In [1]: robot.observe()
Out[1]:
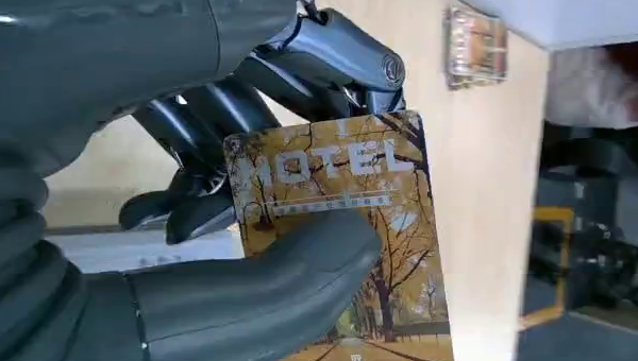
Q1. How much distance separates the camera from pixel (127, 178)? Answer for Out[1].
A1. I'd estimate 9 in.

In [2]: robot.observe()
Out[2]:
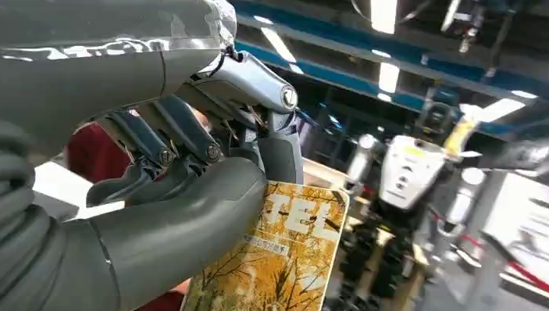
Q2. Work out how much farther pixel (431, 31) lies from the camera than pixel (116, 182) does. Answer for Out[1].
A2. by 6 in

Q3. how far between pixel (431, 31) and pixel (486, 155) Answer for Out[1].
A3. The distance is about 6 in.

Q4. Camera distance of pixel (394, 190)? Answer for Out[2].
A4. Approximately 63 in.

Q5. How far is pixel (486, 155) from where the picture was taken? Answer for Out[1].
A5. 17 in from the camera.

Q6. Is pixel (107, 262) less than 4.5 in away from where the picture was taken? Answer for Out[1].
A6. no

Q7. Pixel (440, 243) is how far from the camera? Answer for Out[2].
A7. It's about 62 in away.

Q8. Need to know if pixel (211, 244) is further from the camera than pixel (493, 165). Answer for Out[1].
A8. no

